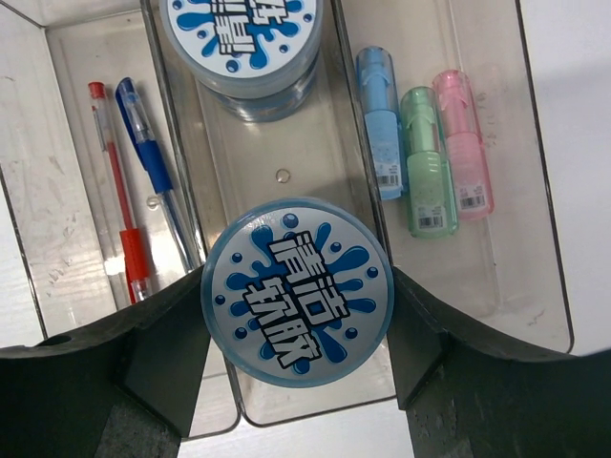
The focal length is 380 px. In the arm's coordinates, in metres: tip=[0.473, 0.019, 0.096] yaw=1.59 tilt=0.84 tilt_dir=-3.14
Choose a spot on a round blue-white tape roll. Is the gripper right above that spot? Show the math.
Round blue-white tape roll: pixel (297, 315)
Where the gripper would land: (299, 274)
Offset right in the picture ≈ 0.000 m
Offset up in the picture ≈ -0.009 m
Picture right, in the arm's axes = (cos(yaw), sin(yaw)) = (cos(1.59), sin(1.59)) = (-0.019, 1.000)
Picture up, in the arm's axes = (-sin(yaw), cos(yaw)) = (-1.000, -0.019)
Move = offset right × picture right + offset up × picture up = 0.000 × (-0.019, 1.000) + (-0.009) × (-1.000, -0.019) = (0.009, 0.000) m
Target = tip + move = (0.473, 0.019) + (0.009, 0.000) = (0.482, 0.019) m
Length of the move = √(0.009² + 0.000²) = 0.009 m
Lined up (within 0.02 m)? 0.009 < 0.02, so yes
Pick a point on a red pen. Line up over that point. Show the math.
Red pen: pixel (118, 205)
Where the gripper would land: (299, 274)
Offset right in the picture ≈ -0.109 m
Offset up in the picture ≈ 0.029 m
Picture right, in the arm's axes = (cos(yaw), sin(yaw)) = (cos(1.59), sin(1.59)) = (-0.019, 1.000)
Picture up, in the arm's axes = (-sin(yaw), cos(yaw)) = (-1.000, -0.019)
Move = offset right × picture right + offset up × picture up = -0.109 × (-0.019, 1.000) + 0.029 × (-1.000, -0.019) = (-0.027, -0.110) m
Target = tip + move = (0.473, 0.019) + (-0.027, -0.110) = (0.446, -0.091) m
Length of the move = √((-0.027)² + (-0.110)²) = 0.113 m
Lined up before the move (within 0.02 m)? 0.113 ≥ 0.02, so no
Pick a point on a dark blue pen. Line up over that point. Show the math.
Dark blue pen: pixel (152, 168)
Where the gripper would land: (299, 274)
Offset right in the picture ≈ -0.087 m
Offset up in the picture ≈ 0.051 m
Picture right, in the arm's axes = (cos(yaw), sin(yaw)) = (cos(1.59), sin(1.59)) = (-0.019, 1.000)
Picture up, in the arm's axes = (-sin(yaw), cos(yaw)) = (-1.000, -0.019)
Move = offset right × picture right + offset up × picture up = -0.087 × (-0.019, 1.000) + 0.051 × (-1.000, -0.019) = (-0.049, -0.088) m
Target = tip + move = (0.473, 0.019) + (-0.049, -0.088) = (0.424, -0.069) m
Length of the move = √((-0.049)² + (-0.088)²) = 0.101 m
Lined up before the move (within 0.02 m)? 0.101 ≥ 0.02, so no
